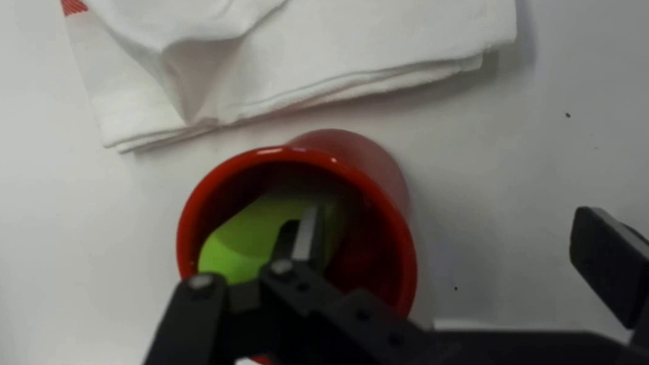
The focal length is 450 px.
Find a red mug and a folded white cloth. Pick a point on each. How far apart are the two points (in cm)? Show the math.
Red mug: pixel (372, 253), depth ≈ 22.8 cm
Folded white cloth: pixel (360, 39), depth ≈ 20.9 cm
Difference in the image plane ≈ 10.3 cm
Depth difference = 22.8 − 20.9 = 1.9 cm
Total distance = √(difference in the image plane² + depth difference²) = √(10.3² + 1.9²) = 10.5 cm
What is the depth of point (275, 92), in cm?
22.1
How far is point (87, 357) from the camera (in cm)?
30.3
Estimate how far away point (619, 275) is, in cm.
13.1
